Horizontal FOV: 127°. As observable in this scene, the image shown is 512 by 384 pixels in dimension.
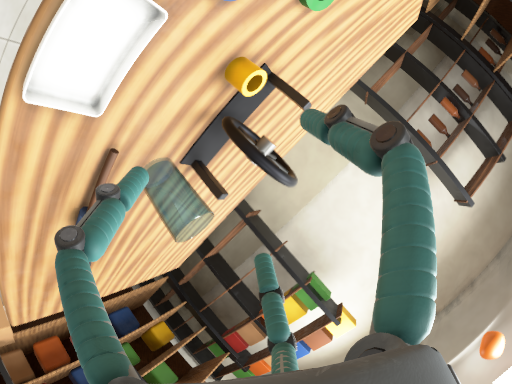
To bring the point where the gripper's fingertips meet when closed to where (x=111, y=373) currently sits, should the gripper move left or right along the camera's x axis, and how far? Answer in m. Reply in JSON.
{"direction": "left", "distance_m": 0.025}

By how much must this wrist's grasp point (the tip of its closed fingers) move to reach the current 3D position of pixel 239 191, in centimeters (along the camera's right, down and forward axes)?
(-5.3, -0.2, 76.4)

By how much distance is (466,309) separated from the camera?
5.986 ft

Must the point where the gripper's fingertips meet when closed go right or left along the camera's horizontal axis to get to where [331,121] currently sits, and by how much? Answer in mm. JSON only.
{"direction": "right", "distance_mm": 50}

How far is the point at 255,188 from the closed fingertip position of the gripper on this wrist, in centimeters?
311.7

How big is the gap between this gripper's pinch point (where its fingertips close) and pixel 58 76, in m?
0.241

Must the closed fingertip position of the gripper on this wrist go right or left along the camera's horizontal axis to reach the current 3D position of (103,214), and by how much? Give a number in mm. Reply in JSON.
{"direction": "left", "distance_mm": 59}

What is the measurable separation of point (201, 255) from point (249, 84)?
271.7cm

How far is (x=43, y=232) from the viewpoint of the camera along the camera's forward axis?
0.989 feet

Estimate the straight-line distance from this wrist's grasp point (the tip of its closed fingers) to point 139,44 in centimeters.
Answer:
21.0

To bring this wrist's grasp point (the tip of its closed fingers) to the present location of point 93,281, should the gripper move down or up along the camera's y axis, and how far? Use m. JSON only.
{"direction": "down", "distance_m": 0.034}

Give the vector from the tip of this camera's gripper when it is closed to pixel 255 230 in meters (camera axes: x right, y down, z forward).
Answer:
(0.008, 0.426, 2.367)

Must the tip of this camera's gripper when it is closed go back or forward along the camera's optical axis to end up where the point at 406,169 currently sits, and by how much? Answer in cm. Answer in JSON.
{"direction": "back", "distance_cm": 10.9}

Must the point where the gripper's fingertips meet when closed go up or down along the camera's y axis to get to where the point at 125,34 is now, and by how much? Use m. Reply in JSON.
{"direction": "up", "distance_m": 0.180}

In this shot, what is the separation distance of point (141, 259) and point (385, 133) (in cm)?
86.3

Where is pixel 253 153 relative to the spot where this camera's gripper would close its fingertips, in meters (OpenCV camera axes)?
(0.010, -0.062, 0.205)

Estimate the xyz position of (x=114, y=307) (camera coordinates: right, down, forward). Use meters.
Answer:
(-1.629, 1.330, 2.087)

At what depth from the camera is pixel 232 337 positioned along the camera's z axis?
2818mm

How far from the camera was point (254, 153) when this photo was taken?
37.1cm

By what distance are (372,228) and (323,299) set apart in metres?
1.122
